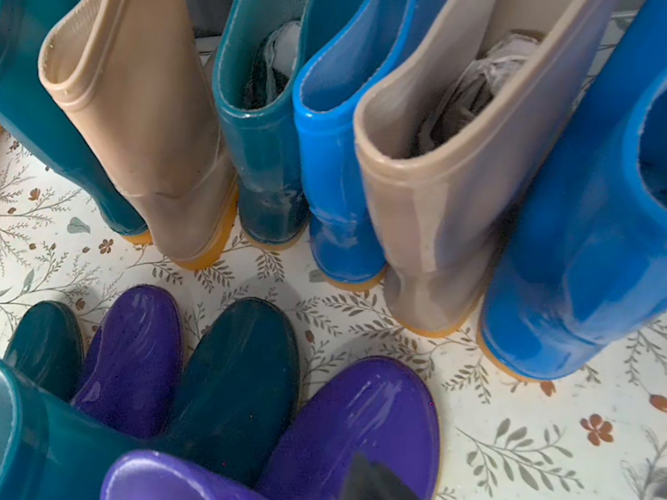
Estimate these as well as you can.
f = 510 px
[request] What is the depth value of the spot at pixel (387, 350)?
[reply] About 42.4 centimetres.
[request] Out of the spot at pixel (194, 180) and the spot at pixel (414, 172), which is closer in?
[reply] The spot at pixel (414, 172).
[request] How far does the camera sit from the spot at pixel (508, 451)?
[reply] About 39.6 centimetres.
[request] what is distance between the spot at pixel (508, 451) and the spot at pixel (387, 350)
[reply] About 9.0 centimetres.
